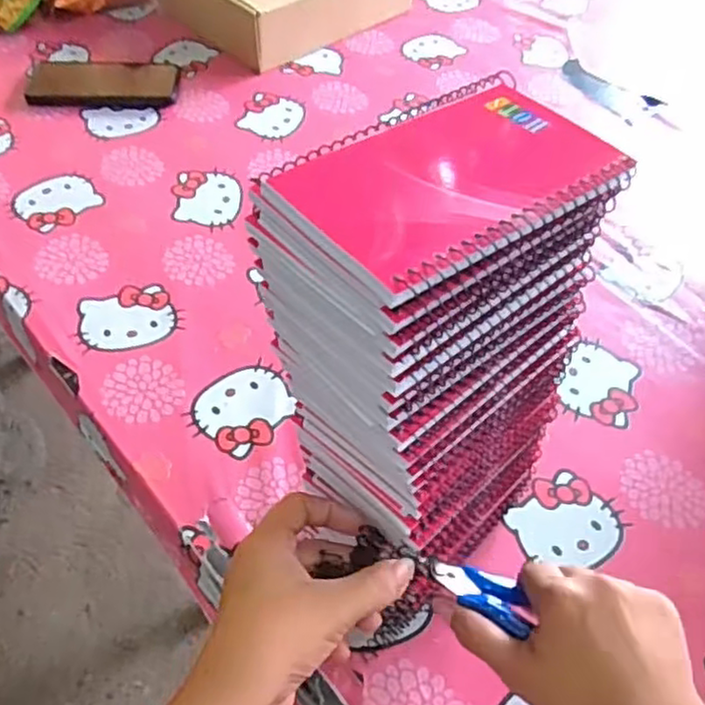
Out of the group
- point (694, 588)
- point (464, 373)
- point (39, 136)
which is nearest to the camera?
point (464, 373)

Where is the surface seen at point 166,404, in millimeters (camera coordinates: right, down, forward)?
(-147, 42, 552)

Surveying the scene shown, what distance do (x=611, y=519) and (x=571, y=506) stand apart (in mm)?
30

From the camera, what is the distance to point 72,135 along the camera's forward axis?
0.77 metres

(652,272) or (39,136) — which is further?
(39,136)

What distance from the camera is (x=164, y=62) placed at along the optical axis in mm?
879

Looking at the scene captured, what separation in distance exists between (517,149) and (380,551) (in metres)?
0.22

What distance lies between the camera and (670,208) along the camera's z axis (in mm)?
768

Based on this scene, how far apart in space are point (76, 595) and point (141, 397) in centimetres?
94.6

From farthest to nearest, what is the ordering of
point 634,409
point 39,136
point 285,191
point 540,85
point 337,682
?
point 540,85
point 39,136
point 634,409
point 337,682
point 285,191

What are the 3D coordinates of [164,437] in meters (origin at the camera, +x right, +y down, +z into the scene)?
(-0.143, 0.066, 0.532)

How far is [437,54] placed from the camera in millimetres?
937

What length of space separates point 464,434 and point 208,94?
2.130ft

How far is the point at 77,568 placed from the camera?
52.87 inches

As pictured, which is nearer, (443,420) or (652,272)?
(443,420)

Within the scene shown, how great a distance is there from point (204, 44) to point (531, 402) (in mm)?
734

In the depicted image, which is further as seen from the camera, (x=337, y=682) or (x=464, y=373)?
(x=337, y=682)

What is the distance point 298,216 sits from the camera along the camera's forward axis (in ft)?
0.87

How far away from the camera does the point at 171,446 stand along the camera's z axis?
0.53 m

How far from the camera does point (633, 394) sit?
1.900ft

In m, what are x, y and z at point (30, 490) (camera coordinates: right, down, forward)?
(-0.667, 0.287, 1.440)

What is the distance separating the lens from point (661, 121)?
865mm

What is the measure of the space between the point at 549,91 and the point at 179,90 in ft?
1.48
